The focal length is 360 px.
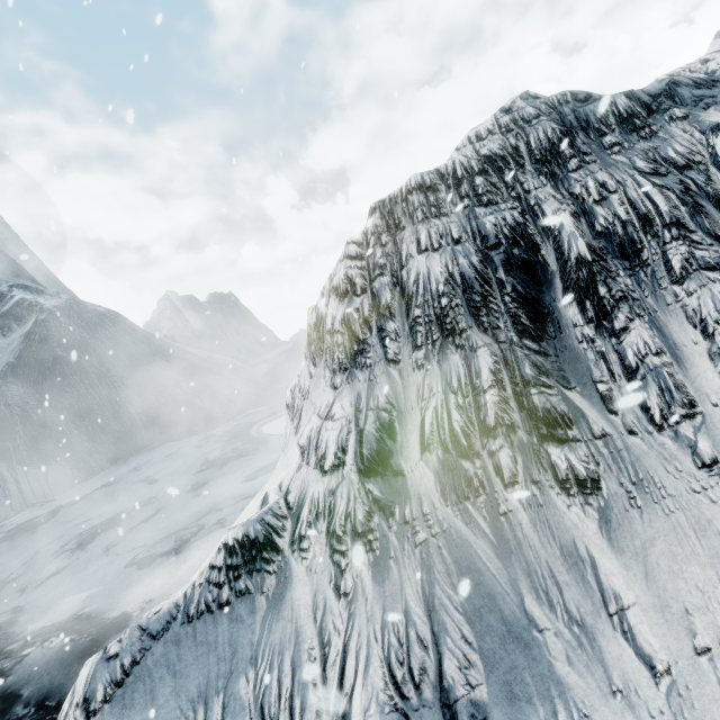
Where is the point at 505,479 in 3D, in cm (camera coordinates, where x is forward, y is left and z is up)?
(319, -129, -106)

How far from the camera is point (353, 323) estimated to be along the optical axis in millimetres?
4605

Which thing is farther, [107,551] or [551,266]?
[107,551]

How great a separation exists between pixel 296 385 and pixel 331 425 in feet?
6.41

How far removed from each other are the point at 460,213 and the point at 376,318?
1.76 meters

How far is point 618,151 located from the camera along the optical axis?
4.31 metres

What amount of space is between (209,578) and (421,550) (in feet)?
6.72

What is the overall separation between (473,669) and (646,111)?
247 inches

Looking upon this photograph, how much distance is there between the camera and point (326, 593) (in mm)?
3088

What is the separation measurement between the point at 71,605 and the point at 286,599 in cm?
575

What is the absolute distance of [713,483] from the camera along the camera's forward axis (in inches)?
105

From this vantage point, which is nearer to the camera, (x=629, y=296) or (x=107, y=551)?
(x=629, y=296)

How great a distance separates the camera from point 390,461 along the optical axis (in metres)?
3.60

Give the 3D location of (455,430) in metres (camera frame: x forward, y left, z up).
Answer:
(3.48, -0.92, -0.68)

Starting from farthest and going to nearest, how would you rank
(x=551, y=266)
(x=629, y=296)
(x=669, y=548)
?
(x=551, y=266) → (x=629, y=296) → (x=669, y=548)

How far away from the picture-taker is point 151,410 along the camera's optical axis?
68.0 feet

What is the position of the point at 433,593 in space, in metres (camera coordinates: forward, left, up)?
(2.80, -0.57, -1.81)

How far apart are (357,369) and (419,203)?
248 centimetres

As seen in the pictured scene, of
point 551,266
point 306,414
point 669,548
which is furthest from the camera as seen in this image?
point 306,414

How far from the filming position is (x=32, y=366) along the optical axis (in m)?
20.1

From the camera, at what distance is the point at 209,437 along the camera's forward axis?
1614cm

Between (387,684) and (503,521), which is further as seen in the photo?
(503,521)

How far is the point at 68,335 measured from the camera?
21.5 meters
